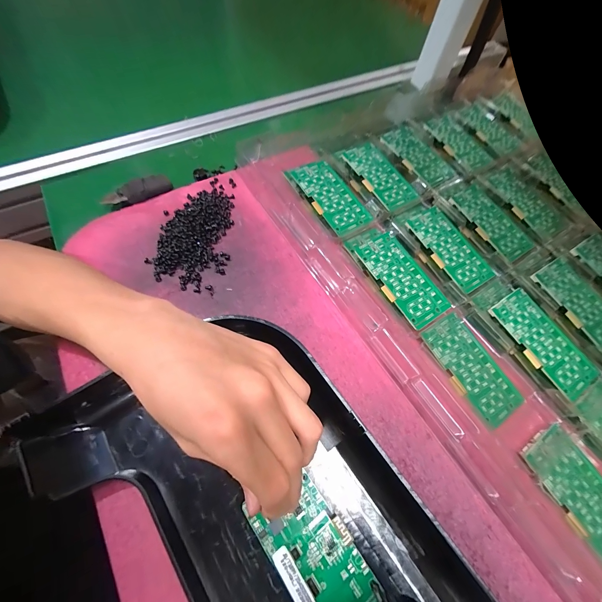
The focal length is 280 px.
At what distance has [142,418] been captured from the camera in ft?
0.71

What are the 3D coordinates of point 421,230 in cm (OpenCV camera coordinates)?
(12.4, -7.3, 29.3)

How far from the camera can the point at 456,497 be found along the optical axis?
0.696 ft

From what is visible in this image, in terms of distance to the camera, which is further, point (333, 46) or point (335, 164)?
point (333, 46)

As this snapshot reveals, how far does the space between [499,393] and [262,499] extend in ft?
0.72

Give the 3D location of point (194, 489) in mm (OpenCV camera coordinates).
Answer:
(-76, 134, 201)

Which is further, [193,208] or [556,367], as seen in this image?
[193,208]

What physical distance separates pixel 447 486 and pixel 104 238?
0.38m

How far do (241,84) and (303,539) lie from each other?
4.186 ft

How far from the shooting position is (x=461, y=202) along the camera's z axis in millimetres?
318

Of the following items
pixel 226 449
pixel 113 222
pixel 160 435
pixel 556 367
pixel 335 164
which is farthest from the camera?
pixel 335 164

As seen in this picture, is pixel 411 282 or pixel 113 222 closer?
pixel 411 282

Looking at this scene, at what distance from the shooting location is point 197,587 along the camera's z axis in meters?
0.18

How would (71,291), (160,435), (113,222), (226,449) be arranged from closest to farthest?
(226,449), (71,291), (160,435), (113,222)

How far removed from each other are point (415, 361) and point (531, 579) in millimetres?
158

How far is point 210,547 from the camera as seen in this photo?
18.7cm

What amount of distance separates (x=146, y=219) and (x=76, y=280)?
12.4cm

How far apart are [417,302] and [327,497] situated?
6.87 inches

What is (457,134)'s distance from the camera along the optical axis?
37.4 cm

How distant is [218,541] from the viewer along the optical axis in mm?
189

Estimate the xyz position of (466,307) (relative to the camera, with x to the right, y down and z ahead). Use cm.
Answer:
(15.4, 0.6, 26.5)

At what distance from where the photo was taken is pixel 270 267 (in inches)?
11.33

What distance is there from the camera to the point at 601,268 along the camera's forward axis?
296mm
